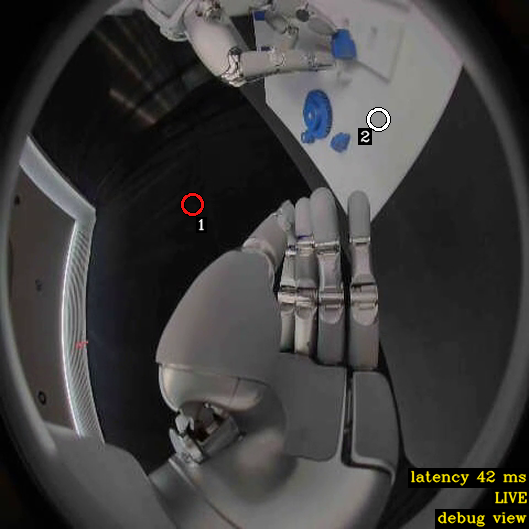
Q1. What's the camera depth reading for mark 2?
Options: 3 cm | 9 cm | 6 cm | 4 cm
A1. 9 cm

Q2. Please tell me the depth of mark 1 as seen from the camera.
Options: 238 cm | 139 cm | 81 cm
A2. 81 cm

